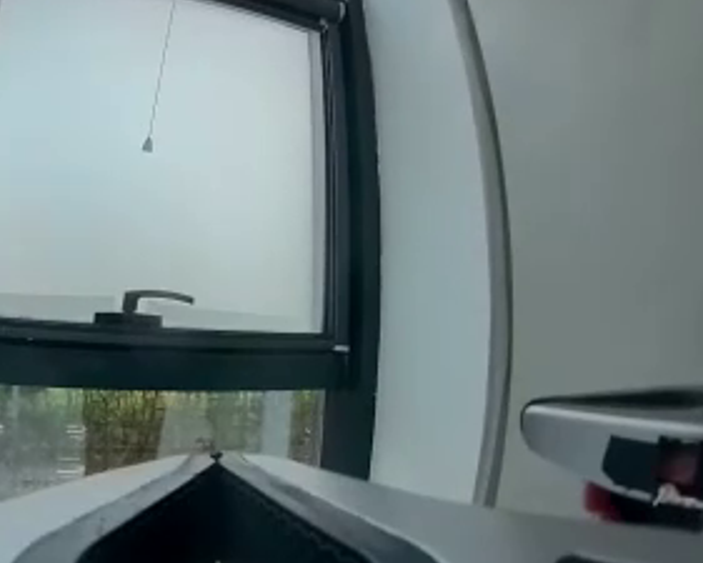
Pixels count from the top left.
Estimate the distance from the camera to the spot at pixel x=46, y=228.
Looks like 501 millimeters.
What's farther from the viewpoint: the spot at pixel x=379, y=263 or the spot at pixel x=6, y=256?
That would be the spot at pixel x=379, y=263.
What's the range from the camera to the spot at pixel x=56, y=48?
Looks like 515 millimeters.
